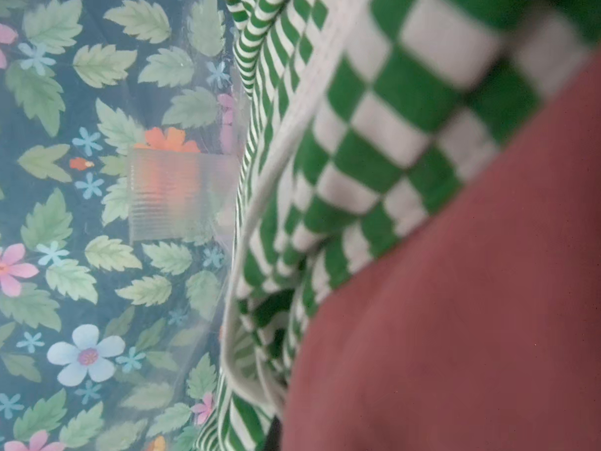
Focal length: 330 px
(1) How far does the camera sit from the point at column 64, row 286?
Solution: 45.1 cm
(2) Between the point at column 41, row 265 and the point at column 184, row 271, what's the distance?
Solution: 17.7 cm
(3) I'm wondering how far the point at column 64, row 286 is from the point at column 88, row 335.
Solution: 7.6 cm
